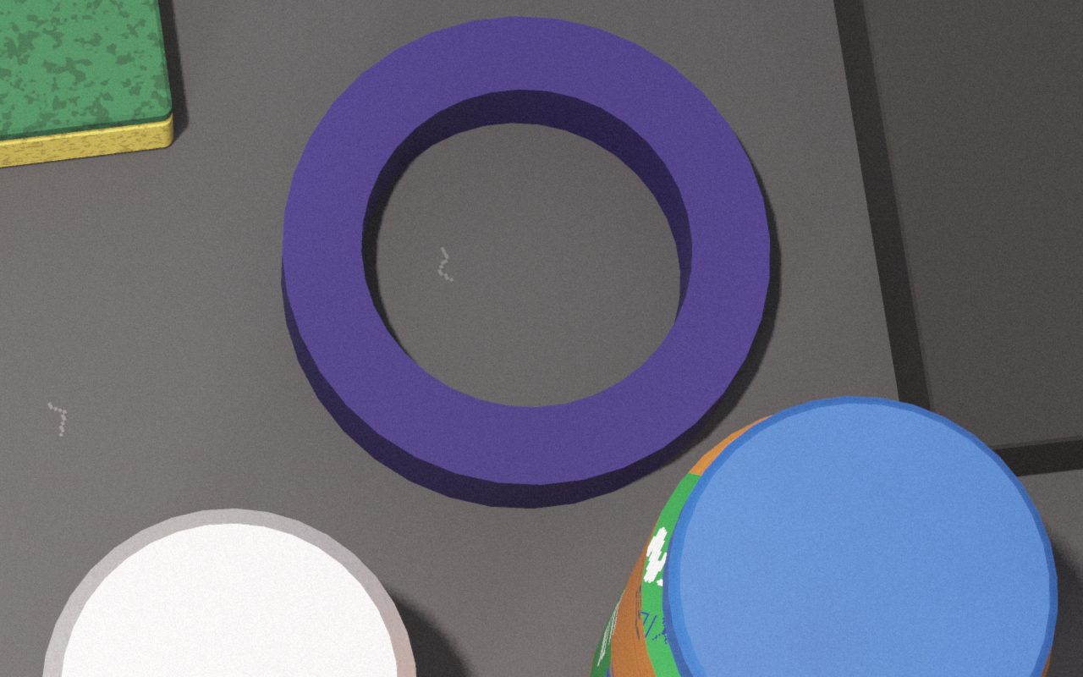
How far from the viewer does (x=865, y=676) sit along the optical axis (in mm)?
700

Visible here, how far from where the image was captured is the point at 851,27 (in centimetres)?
87.3

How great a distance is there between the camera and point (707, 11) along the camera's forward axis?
888 mm

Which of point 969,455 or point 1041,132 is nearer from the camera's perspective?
point 969,455

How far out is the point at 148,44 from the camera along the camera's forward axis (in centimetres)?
84.8

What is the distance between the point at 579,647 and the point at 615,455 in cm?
4.7

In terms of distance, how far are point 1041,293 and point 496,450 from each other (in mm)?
129

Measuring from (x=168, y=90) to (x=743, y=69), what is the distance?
0.14 m

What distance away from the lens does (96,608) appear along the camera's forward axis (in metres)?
0.73

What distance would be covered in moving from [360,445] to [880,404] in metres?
0.17

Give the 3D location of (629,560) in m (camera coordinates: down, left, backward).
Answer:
(0.051, -0.020, -0.850)

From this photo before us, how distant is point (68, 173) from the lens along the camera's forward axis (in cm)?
86.5

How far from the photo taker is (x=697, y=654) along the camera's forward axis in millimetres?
698

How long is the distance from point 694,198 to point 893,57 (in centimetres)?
5.7

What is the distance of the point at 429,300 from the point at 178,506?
0.250ft

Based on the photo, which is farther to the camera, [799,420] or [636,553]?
[636,553]

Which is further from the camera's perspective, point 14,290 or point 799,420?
point 14,290

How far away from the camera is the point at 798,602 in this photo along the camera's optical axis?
70.3 cm

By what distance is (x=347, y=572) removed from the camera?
732mm

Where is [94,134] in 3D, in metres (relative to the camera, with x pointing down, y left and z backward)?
(-0.047, 0.103, -0.849)

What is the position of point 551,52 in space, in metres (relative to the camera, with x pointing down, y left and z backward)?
(-0.066, -0.002, -0.857)
